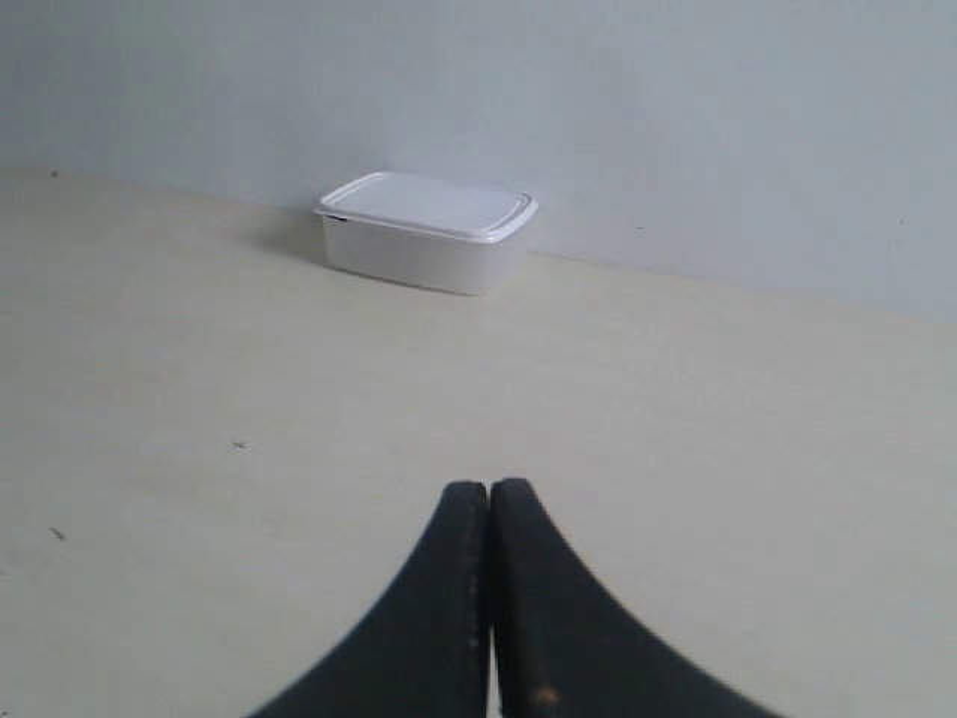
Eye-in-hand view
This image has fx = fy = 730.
Length of the white container (longest side) (millimeters)? Tell me briefly.
Based on the photo, the length of the white container is estimated at 187 millimetres.
Find the distance between the white container and the camera. I need it in millimeters. Tell me briefly.
The white container sits 647 millimetres from the camera.
